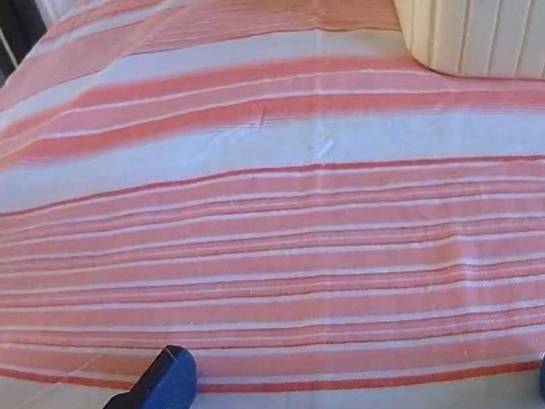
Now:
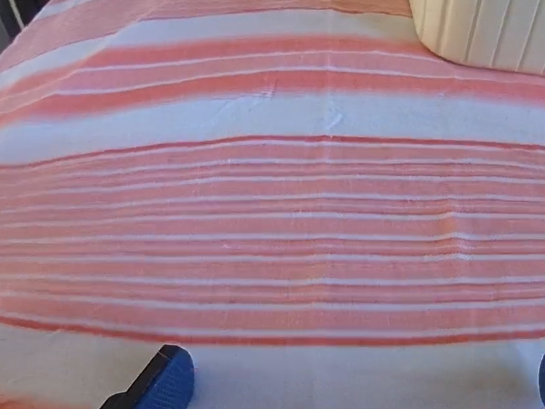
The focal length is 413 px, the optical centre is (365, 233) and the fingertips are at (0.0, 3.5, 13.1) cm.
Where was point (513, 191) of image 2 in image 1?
[519, 207]
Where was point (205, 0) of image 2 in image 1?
[191, 29]
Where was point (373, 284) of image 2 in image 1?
[375, 320]
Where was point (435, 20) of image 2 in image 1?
[424, 31]
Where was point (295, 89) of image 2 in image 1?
[284, 116]
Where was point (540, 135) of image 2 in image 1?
[543, 144]
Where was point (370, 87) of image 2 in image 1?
[361, 108]
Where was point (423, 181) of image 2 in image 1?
[422, 205]
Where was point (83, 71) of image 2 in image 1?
[72, 112]
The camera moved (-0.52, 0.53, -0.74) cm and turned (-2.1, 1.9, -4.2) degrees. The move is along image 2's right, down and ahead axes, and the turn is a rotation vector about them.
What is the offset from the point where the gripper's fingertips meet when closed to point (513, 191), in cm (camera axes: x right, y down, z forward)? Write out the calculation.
Same point in image 1: (519, 207)
Lens distortion: too large to triangulate
Depth ≈ 14.9 cm
Right of the camera ≈ 5.7 cm
Down from the camera ≈ -1.6 cm
Offset = (right, down, depth) − fingertips = (5.7, -1.6, 14.9) − (0.0, 3.5, 13.1) = (5.7, -5.1, 1.8) cm
Between the fingers? no
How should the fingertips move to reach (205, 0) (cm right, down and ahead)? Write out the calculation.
Same point in image 1: (191, 29)
Lens distortion: too large to triangulate
Depth ≈ 22.4 cm
Right of the camera ≈ -10.5 cm
Down from the camera ≈ -15.3 cm
Offset = (right, down, depth) − fingertips = (-10.5, -15.3, 22.4) − (0.0, 3.5, 13.1) = (-10.5, -18.8, 9.3) cm
Between the fingers? no
